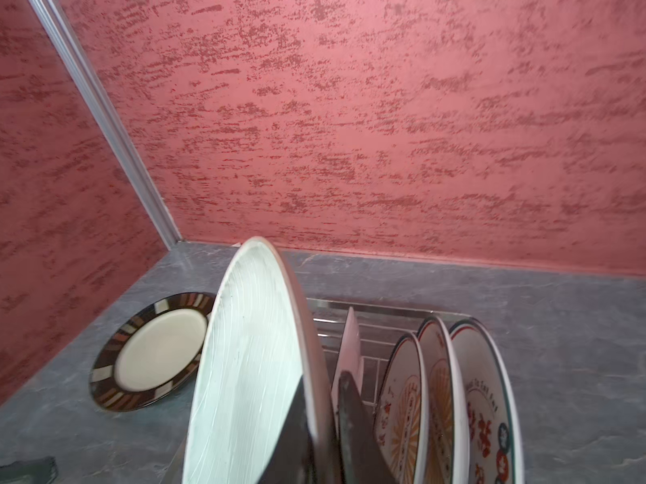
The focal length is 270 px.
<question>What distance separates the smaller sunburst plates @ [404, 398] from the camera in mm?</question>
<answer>About 292 millimeters from the camera.</answer>
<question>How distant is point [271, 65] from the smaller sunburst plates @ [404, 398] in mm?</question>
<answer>Close to 511 millimeters.</answer>
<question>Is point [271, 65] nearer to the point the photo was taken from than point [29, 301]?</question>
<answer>yes</answer>
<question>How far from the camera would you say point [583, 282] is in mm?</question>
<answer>Maybe 482 millimeters.</answer>
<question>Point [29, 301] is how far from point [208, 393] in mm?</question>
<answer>That's roughly 601 millimeters.</answer>
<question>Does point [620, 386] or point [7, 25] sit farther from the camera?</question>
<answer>Point [7, 25], I'd say.</answer>
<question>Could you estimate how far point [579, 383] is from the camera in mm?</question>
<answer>About 365 millimeters from the camera.</answer>
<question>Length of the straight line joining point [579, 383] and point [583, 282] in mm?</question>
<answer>Roughly 199 millimeters.</answer>
